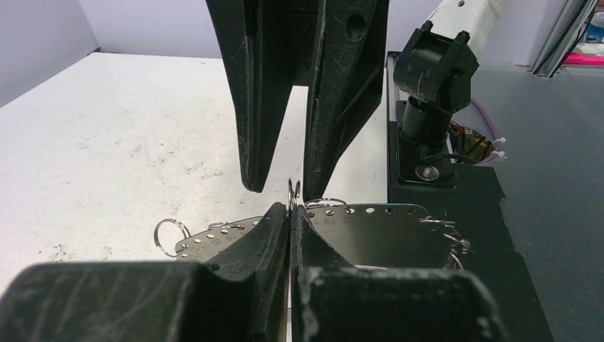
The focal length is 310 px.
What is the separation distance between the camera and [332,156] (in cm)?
14.6

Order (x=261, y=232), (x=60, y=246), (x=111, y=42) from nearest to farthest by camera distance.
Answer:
1. (x=261, y=232)
2. (x=60, y=246)
3. (x=111, y=42)

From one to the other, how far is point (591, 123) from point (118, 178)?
0.715m

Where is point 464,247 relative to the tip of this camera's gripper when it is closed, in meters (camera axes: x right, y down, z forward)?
(0.173, 0.058, 0.165)

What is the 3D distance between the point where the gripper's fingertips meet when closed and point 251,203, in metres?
0.239

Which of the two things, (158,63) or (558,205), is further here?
(158,63)

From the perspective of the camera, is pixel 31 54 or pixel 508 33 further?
pixel 31 54

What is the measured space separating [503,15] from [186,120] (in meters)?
0.621

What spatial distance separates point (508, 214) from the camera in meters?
0.354

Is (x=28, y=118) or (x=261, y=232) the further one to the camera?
(x=28, y=118)

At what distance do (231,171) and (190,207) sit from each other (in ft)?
0.248

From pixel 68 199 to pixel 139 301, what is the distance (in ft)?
1.516

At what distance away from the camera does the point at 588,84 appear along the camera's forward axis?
56.7 cm

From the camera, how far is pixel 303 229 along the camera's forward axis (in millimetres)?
106

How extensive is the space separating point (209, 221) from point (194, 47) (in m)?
0.559

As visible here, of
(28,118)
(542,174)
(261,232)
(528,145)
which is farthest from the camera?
(28,118)

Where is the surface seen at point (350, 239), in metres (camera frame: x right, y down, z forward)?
(0.025, 0.033, 0.155)

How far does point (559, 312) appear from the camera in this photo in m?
0.274

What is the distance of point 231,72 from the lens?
0.472 ft

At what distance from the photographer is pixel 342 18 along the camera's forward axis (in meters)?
0.124

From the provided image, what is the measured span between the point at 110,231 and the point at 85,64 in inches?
21.49

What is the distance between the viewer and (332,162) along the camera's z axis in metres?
0.146

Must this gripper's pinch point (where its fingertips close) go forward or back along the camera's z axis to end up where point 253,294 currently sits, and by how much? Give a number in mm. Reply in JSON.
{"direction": "back", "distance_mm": 94}

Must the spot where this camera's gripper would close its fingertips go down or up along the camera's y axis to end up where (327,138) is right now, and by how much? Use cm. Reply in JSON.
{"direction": "up", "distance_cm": 3.3}

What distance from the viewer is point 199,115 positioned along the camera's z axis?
1.734 feet

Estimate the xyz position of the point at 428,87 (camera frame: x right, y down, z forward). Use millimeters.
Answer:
(148, -101, 355)

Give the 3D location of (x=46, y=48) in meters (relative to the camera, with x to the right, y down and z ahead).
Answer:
(-0.562, -0.279, 0.674)
